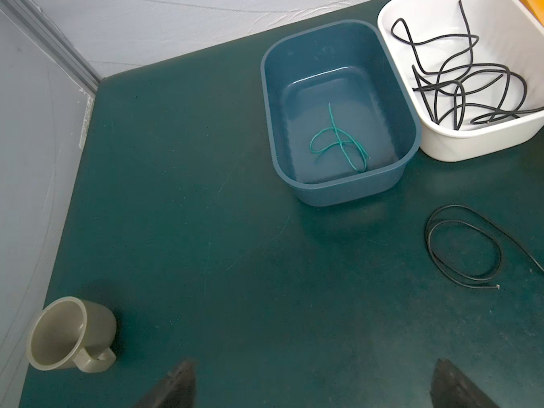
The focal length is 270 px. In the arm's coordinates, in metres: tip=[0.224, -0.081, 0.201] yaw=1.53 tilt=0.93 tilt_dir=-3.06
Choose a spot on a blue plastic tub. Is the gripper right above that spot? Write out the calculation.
Blue plastic tub: pixel (328, 66)
Going straight down, the gripper lands at: (340, 371)
Error right in the picture ≈ 0.004 m
Error up in the picture ≈ 0.392 m
Picture right, in the arm's axes = (cos(yaw), sin(yaw)) = (cos(1.53), sin(1.53)) = (0.041, 0.999)
Picture up, in the arm's axes = (-sin(yaw), cos(yaw)) = (-0.999, 0.041)
Move = error right · picture right + error up · picture up = 0.004 · (0.041, 0.999) + 0.392 · (-0.999, 0.041) = (-0.391, 0.020) m
Goal = tip + move = (0.224, -0.081) + (-0.391, 0.020) = (-0.167, -0.061) m
Distance to move = √((-0.391)² + 0.020²) = 0.392 m
Lined up (within 0.02 m)? 0.392 ≥ 0.02, so no
